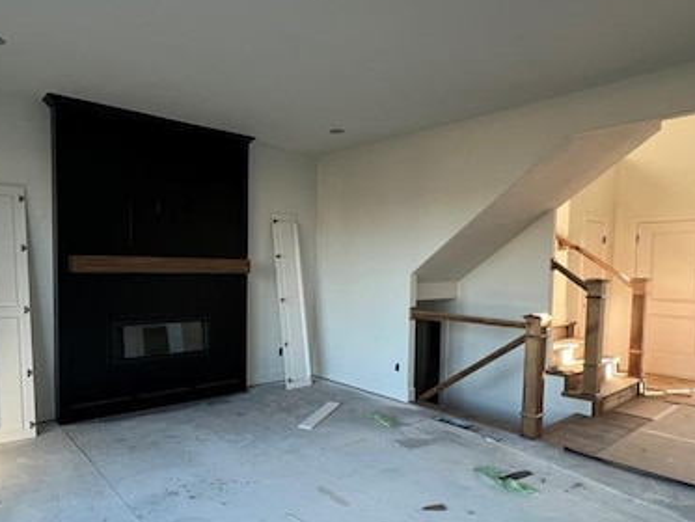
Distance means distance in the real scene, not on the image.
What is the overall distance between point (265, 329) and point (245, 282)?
2.16 ft

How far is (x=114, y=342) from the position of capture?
4114mm

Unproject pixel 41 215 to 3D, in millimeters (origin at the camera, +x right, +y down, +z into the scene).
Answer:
(-2604, -375, 3897)

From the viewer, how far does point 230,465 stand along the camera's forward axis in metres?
3.17

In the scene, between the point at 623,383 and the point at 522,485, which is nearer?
the point at 522,485

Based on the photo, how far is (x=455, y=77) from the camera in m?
3.63

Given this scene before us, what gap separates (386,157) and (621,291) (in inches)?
150

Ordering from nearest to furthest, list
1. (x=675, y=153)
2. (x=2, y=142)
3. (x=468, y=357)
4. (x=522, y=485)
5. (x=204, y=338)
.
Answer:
(x=522, y=485), (x=2, y=142), (x=204, y=338), (x=468, y=357), (x=675, y=153)

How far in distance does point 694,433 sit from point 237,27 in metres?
4.84

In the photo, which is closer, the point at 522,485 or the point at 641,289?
the point at 522,485

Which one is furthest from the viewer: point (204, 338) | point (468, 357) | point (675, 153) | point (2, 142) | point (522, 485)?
point (675, 153)

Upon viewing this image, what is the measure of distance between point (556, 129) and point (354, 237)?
2.36 m

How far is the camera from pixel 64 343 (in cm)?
382

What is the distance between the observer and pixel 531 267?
5302 millimetres

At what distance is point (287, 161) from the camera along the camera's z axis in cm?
578

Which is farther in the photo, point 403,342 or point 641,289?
point 641,289

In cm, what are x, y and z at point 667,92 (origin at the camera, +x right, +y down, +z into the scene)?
(206, -108, 351)

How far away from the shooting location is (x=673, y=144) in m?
7.01

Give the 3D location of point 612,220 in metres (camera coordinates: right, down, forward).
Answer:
(3.65, -0.51, 7.32)

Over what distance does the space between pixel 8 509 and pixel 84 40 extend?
2.77m

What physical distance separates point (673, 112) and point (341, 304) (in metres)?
3.48

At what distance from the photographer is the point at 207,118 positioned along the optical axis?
4.46 meters

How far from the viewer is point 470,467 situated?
11.1ft
